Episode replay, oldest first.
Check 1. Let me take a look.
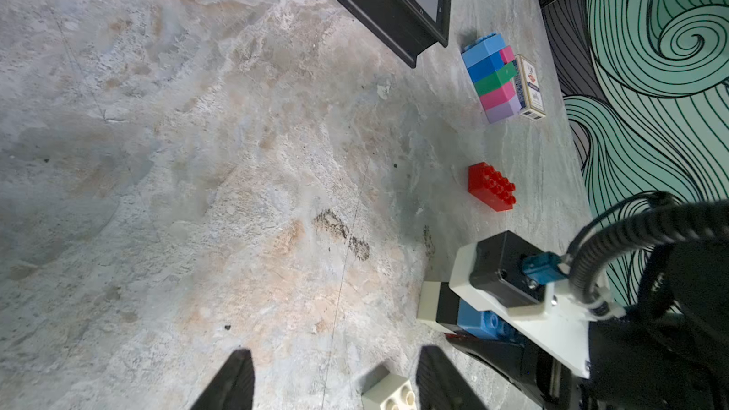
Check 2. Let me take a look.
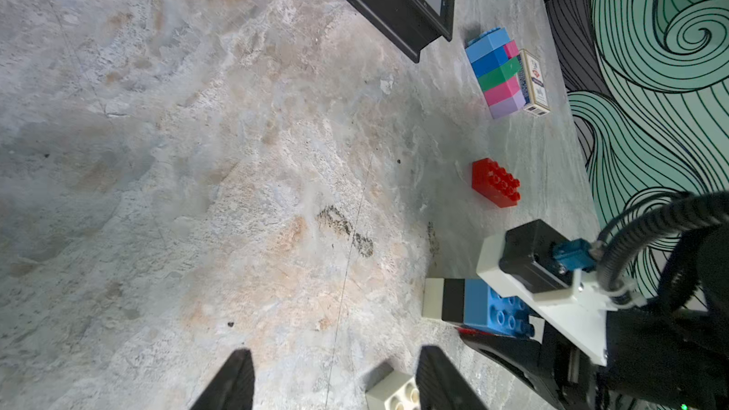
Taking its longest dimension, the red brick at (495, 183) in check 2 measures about 0.070 metres.
